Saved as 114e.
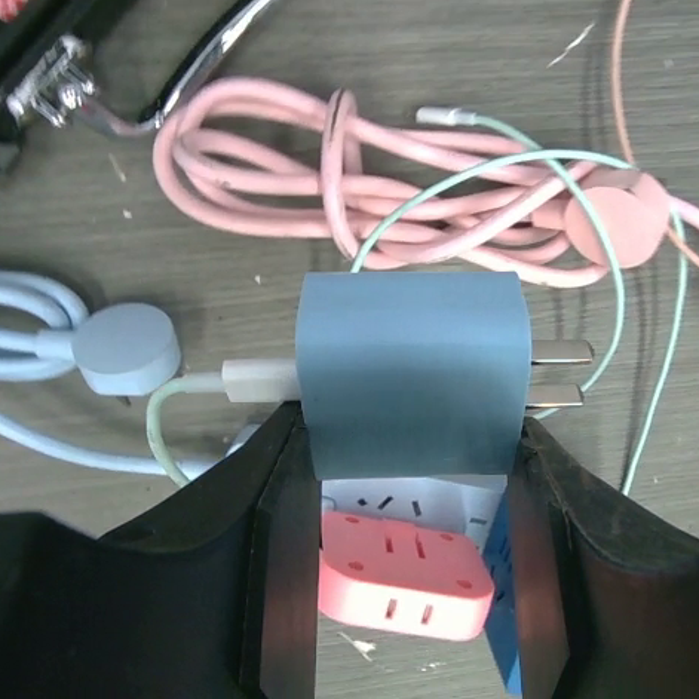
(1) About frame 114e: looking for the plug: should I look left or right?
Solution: left
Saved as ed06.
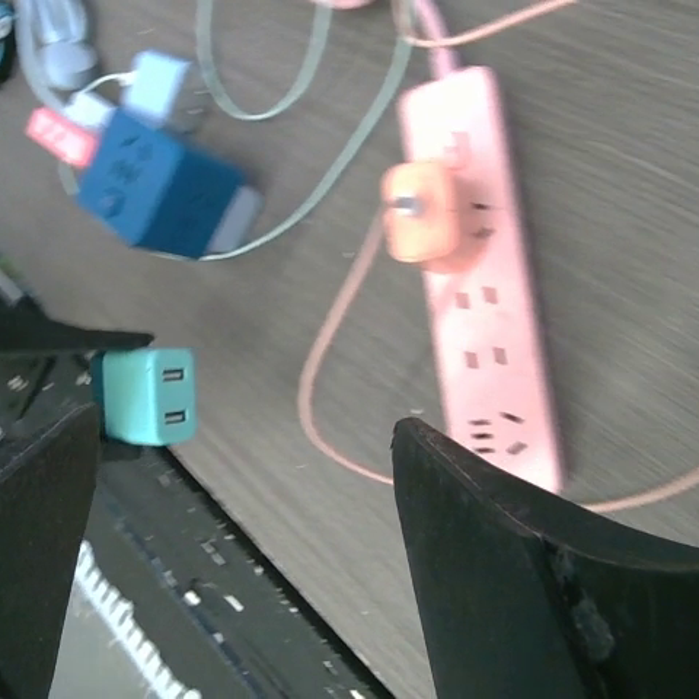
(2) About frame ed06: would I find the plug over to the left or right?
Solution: left
